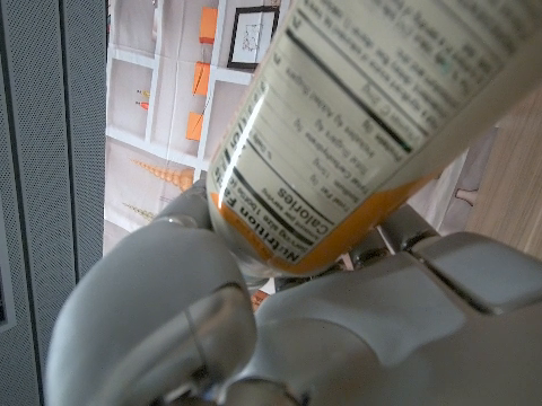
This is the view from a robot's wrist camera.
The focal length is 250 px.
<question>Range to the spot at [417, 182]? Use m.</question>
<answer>0.058 metres</answer>
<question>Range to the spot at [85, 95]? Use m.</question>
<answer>1.250 metres</answer>
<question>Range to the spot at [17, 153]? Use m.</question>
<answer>1.089 metres</answer>
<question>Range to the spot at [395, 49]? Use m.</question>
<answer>0.046 metres</answer>
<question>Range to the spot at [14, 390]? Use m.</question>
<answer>1.237 metres</answer>
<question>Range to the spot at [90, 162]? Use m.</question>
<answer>1.330 metres</answer>
